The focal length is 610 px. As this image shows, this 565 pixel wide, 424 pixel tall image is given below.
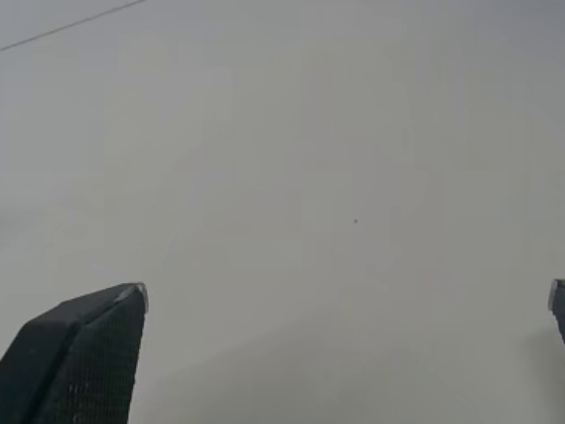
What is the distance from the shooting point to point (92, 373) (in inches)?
2.99

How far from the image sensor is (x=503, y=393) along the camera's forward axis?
0.11m

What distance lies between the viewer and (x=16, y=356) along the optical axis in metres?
0.07

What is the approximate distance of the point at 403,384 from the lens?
112 millimetres

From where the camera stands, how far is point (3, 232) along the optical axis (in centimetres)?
19.2

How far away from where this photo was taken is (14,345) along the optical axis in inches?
2.85

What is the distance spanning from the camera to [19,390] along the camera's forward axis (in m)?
0.06
